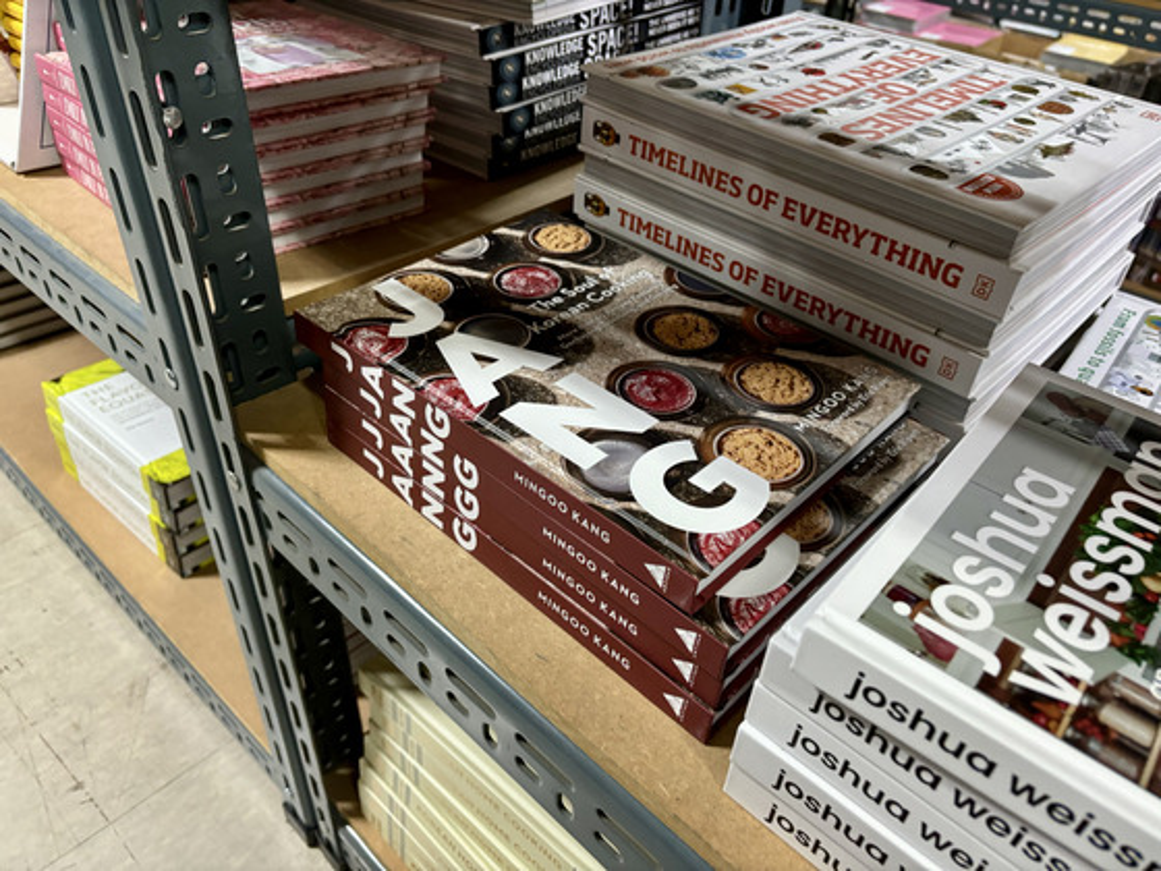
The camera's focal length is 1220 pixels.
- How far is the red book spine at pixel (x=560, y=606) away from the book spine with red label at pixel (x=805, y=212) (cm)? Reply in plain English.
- Roughly 25.7 cm in a straight line.
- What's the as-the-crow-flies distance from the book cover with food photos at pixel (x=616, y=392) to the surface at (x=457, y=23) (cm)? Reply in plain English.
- That's roughly 36.9 cm.
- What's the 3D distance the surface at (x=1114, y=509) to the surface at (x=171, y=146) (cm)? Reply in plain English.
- Best guess: 49.5 cm.
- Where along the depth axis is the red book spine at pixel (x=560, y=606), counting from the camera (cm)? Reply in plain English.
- Close to 61.1 cm.
